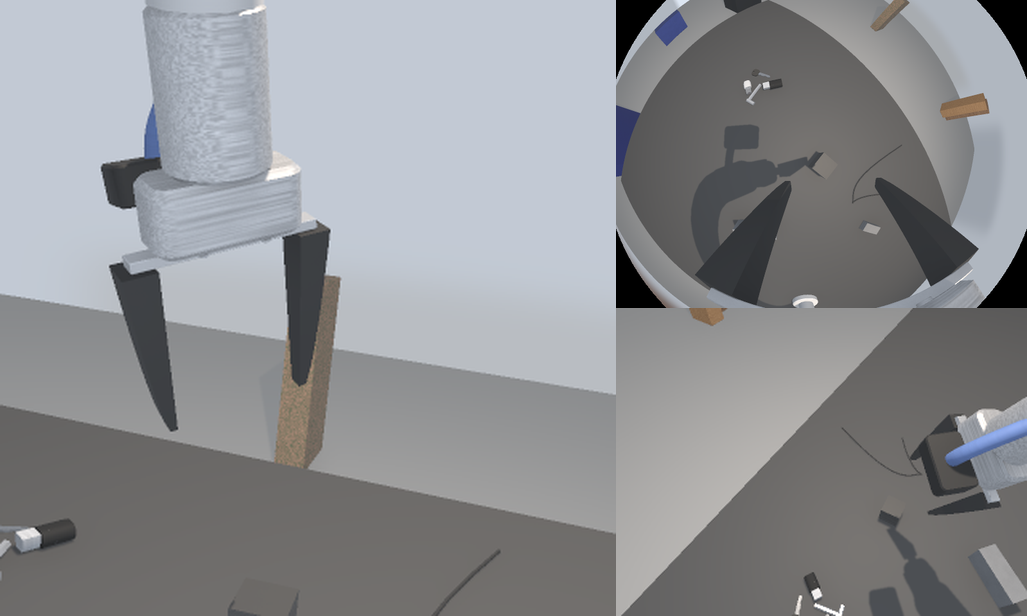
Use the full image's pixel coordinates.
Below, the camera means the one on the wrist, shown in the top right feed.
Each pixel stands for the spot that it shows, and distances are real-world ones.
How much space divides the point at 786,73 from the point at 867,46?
1828 mm

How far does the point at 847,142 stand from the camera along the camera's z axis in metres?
0.31

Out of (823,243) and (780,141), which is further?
(823,243)

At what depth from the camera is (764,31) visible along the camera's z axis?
0.25 metres

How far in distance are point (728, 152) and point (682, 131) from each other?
152 mm

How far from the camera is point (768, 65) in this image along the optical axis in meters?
0.26

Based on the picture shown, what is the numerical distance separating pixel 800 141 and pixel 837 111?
0.369 ft

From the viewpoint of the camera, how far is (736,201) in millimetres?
245

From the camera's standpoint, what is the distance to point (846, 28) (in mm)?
1295

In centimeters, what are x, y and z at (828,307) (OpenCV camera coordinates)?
(3.1, 64.9, 30.6)

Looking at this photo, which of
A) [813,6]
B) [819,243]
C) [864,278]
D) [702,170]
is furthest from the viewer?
[813,6]

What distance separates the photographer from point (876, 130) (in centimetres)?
33.5

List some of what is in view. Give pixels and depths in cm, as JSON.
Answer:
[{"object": "hex key", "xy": [753, 94], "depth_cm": 24.8}, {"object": "plug", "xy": [773, 84], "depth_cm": 25.2}, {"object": "block", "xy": [869, 227], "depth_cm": 31.1}]

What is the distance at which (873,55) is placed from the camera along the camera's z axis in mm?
1394

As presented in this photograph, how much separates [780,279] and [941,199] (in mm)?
746

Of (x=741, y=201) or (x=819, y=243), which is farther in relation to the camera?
(x=819, y=243)

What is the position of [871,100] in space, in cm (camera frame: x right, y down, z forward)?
(13.5, -14.5, 33.2)

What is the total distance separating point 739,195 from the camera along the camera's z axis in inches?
9.74
